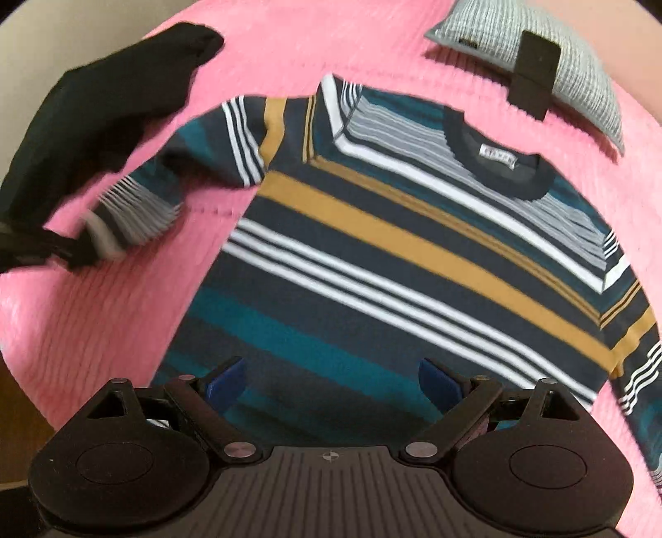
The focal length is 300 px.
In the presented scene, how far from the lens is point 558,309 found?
9.69 inches

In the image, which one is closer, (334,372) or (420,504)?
(420,504)

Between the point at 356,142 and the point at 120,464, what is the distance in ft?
1.076

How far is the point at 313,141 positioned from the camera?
298mm

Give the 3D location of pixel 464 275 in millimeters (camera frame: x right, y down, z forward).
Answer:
(126, -14, 259)

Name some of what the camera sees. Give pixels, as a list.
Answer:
- pink bedspread [104,331]
- grey pillow [579,70]

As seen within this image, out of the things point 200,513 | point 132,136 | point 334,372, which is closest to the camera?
point 200,513

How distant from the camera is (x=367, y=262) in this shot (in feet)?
0.859

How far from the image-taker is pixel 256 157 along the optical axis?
0.296 meters

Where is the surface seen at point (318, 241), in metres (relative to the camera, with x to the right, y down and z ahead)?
(-0.006, -0.043, 0.268)

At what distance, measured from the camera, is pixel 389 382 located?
23.2 centimetres

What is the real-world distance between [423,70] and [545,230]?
32.0 centimetres

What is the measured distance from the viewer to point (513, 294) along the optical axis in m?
0.253

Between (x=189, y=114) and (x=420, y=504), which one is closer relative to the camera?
(x=420, y=504)

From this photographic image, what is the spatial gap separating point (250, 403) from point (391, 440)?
11.4cm

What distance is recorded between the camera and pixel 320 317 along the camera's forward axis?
0.248 m

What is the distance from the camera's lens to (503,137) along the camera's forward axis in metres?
0.335

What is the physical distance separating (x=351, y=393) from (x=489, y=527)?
20.0 centimetres
